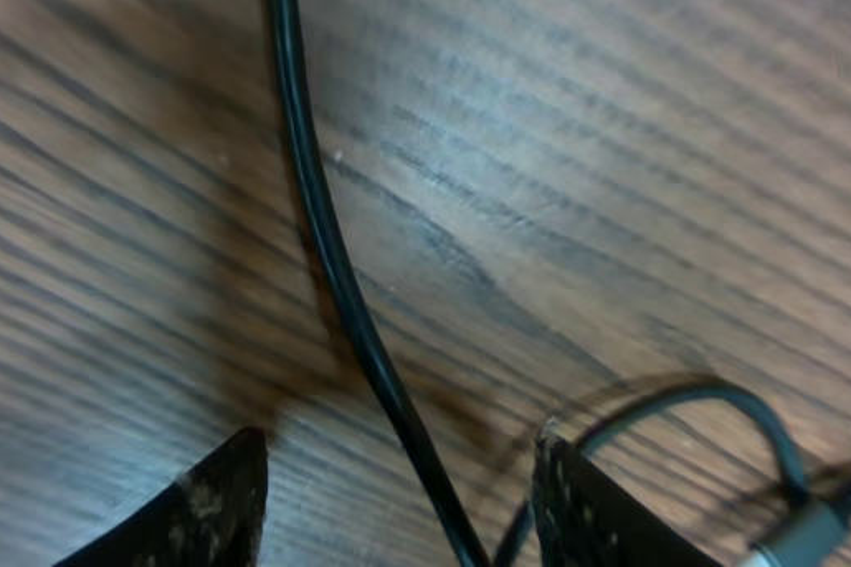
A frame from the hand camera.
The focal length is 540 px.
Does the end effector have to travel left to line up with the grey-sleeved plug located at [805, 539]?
No
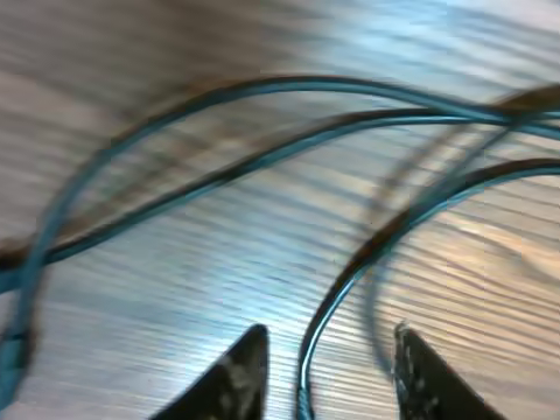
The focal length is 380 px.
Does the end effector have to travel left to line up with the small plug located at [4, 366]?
Yes
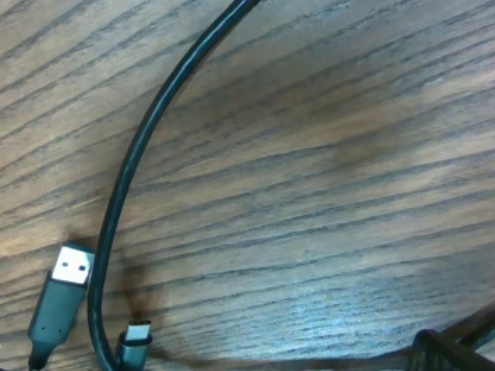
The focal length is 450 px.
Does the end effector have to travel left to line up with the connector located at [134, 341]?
Yes
